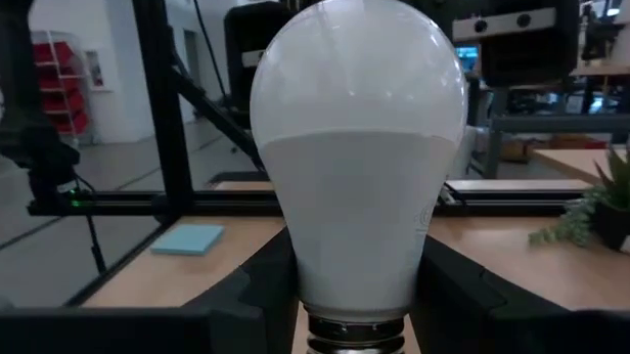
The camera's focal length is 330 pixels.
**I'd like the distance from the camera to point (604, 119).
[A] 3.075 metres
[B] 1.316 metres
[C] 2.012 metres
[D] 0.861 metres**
C

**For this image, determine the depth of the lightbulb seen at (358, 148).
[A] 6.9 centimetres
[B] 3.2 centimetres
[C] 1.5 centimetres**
A

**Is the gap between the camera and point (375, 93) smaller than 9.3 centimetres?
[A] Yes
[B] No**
A

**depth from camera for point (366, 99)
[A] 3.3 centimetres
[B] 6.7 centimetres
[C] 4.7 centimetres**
B

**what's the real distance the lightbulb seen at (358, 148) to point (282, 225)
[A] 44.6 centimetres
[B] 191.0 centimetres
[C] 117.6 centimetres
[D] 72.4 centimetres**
A

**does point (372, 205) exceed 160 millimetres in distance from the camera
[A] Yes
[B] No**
B

